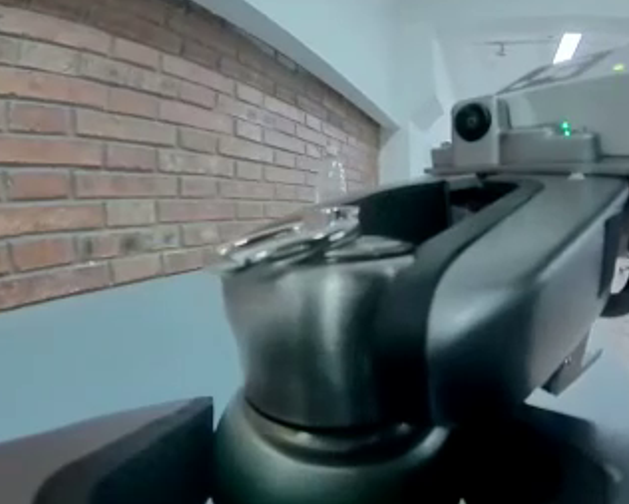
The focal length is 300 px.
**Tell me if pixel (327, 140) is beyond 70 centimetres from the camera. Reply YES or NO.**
YES

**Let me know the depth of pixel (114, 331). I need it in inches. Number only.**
14.0

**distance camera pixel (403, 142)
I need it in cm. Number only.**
162.8

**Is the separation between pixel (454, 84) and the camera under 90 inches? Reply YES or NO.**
NO

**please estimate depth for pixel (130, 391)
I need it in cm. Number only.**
24.2

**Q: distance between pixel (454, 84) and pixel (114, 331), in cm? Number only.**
436.4

